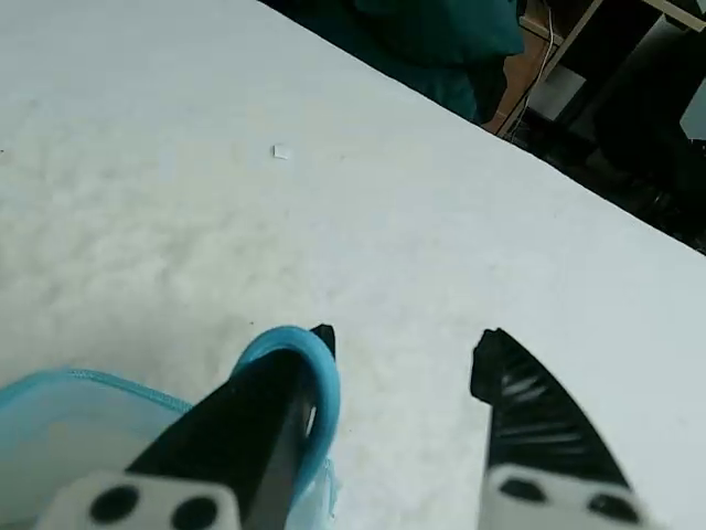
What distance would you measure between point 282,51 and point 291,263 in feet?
0.72

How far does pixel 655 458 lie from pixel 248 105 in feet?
1.15

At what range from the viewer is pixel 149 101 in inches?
13.03

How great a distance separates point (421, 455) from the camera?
0.25 meters

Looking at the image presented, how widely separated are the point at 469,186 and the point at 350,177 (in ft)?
0.34

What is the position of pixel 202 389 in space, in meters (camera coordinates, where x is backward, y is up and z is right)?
(-0.233, -0.061, -0.067)

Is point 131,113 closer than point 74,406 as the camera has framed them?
No

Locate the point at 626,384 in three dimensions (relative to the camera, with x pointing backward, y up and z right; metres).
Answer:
(-0.323, -0.081, 0.179)

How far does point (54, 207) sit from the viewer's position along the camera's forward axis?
264mm

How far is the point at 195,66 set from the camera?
369 millimetres

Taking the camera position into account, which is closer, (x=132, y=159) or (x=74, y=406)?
(x=74, y=406)

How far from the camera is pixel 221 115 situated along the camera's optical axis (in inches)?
13.64

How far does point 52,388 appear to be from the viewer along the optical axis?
212 mm

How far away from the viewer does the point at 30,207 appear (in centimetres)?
26.0

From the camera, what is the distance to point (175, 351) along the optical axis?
0.786ft

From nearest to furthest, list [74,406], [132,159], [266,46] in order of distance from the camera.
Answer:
[74,406] < [132,159] < [266,46]

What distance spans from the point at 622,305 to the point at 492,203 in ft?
0.39

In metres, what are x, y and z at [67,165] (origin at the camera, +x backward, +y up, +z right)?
(-0.282, 0.052, -0.157)

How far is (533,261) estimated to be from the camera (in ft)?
1.20

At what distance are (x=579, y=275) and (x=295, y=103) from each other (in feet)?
0.82

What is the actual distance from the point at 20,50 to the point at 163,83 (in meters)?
0.09

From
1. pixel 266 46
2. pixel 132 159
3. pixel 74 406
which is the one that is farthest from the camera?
pixel 266 46
